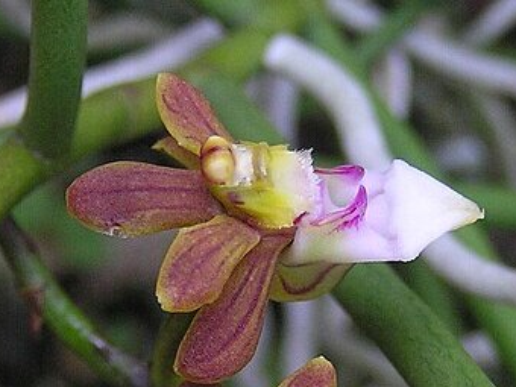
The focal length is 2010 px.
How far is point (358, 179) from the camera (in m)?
0.088
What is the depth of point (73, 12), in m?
0.089
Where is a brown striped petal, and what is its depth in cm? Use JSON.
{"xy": [140, 199], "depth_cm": 8.6}
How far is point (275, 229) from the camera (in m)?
0.086
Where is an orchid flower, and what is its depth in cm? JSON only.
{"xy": [255, 225], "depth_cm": 8.7}
